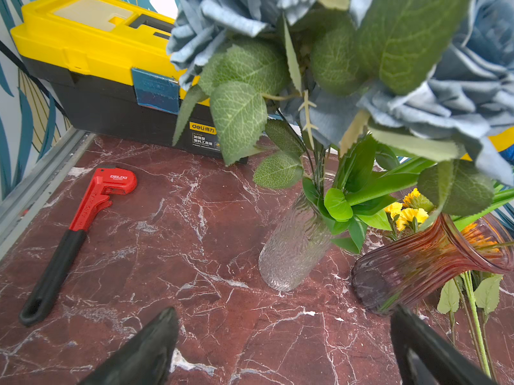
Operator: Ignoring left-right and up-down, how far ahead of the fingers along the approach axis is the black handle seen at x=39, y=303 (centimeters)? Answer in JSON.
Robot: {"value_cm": 11}
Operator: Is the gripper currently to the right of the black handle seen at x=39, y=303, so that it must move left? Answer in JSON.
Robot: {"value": true}
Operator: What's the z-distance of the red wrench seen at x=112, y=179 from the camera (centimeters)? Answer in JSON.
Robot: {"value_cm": 35}
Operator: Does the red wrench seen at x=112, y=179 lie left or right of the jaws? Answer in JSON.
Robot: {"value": "left"}
